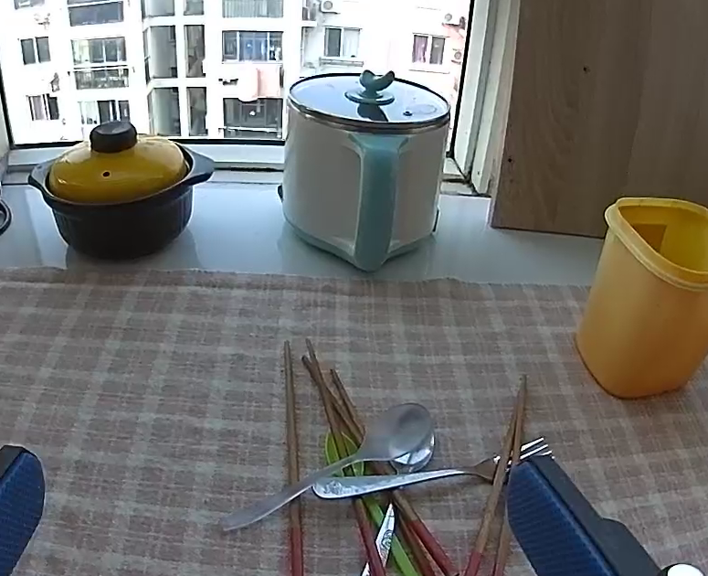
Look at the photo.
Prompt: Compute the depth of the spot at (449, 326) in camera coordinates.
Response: 50.7 centimeters from the camera.

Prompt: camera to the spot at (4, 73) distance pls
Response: It's 62.9 centimeters away.

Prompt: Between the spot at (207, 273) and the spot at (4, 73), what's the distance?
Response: That's roughly 45.1 centimeters.

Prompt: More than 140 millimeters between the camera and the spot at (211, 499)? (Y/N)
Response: Y

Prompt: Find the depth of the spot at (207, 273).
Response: About 53.3 centimeters from the camera.

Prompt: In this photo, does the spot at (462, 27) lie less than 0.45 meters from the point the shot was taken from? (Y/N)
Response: N

